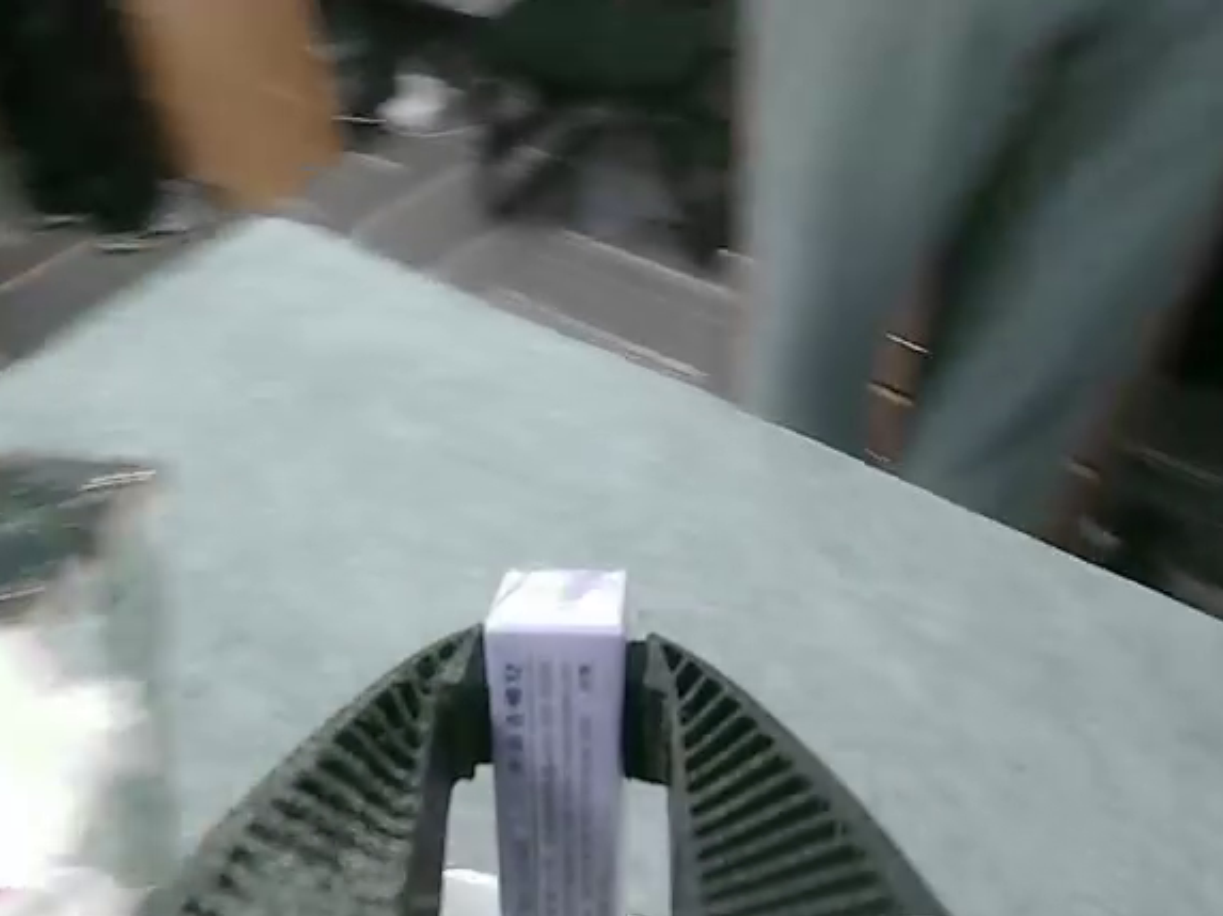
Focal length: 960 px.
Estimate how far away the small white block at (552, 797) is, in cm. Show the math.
True span ≈ 1.7 cm
Endpoints: (496, 797), (622, 797)
Span in the image = 622 − 496 = 126 px
Depth = focal length × true span / span in the image = 960 × 1.7 / 126 = 13.0 cm
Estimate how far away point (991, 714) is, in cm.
41.3
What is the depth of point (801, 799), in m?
0.097
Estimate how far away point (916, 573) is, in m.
0.462
